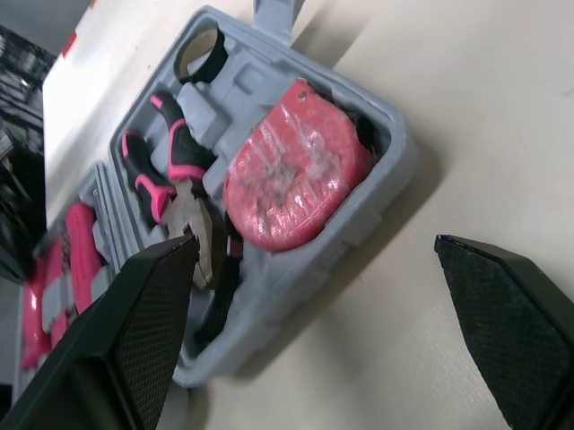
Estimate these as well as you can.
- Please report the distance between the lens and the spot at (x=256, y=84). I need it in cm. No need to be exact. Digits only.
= 18
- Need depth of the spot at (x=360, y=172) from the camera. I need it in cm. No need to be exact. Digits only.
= 11
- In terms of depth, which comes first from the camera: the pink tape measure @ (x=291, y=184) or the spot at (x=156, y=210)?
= pink tape measure @ (x=291, y=184)
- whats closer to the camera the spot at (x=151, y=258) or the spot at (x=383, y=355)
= spot at (x=151, y=258)
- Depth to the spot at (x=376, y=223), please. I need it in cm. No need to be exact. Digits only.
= 12
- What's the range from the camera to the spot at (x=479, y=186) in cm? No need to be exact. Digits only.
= 11
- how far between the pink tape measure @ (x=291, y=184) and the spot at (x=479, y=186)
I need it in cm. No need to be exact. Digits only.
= 6
